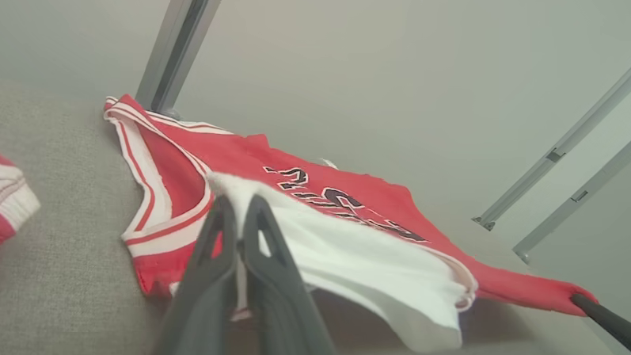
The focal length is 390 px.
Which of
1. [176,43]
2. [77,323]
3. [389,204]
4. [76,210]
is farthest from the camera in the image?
[176,43]

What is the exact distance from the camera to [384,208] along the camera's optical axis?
0.425 metres

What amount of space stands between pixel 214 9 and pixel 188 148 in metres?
0.376

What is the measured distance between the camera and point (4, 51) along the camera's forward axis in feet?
1.638

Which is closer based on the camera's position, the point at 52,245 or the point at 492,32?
the point at 52,245

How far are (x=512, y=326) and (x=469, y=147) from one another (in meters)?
0.649

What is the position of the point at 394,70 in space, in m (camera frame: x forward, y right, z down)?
(0.795, 0.152, -0.210)

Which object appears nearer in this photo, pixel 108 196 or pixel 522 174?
pixel 108 196

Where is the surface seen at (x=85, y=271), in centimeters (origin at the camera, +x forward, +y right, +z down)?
(18.5, -11.9, 4.9)

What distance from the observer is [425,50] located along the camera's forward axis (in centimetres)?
79.1

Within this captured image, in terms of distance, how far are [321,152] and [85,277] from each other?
692 mm

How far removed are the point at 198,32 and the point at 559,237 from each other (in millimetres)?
1123

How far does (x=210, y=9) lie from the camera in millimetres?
595

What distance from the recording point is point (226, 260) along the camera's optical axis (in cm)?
7.9

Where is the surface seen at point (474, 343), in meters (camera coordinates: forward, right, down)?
(0.348, 0.132, 0.140)

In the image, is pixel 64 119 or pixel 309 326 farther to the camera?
pixel 64 119

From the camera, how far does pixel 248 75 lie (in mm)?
689

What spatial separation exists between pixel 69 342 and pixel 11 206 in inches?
2.59

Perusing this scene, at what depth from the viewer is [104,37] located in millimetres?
546

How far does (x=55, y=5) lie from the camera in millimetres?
494

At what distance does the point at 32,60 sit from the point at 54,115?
35.0 cm

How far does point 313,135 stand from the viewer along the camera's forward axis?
2.690 feet

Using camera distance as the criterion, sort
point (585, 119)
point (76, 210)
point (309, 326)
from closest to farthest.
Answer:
1. point (309, 326)
2. point (76, 210)
3. point (585, 119)
